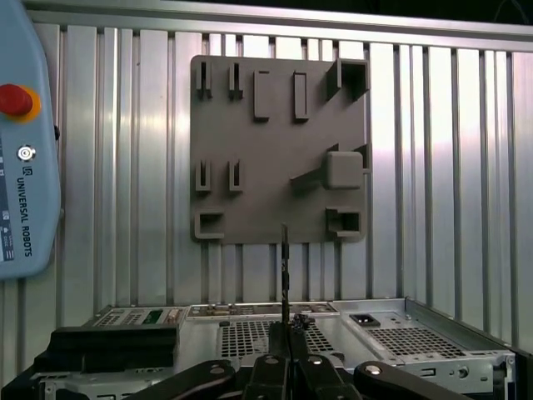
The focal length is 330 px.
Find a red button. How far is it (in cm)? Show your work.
Location: (15, 100)
Opposite edges: (16, 85), (16, 116)
Apparent span = 116 − 85 = 31 px
Physical span ≈ 2.9 cm
Distance from the camera = focal length × physical span / apparent span = 330 × 2.9 / 31 = 30.9 cm
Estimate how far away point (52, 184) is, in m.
0.330
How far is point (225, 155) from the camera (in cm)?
37.9
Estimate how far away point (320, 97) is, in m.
0.393
